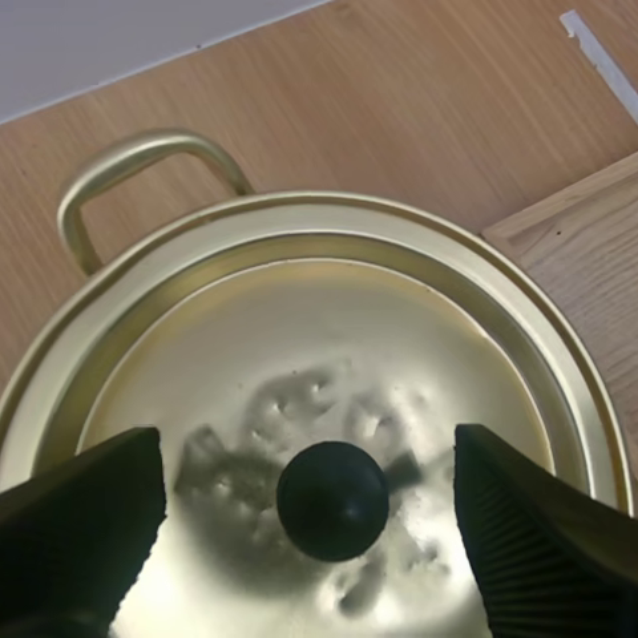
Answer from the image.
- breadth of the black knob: 1.0in
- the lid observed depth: 5.8in
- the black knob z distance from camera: 4.7in
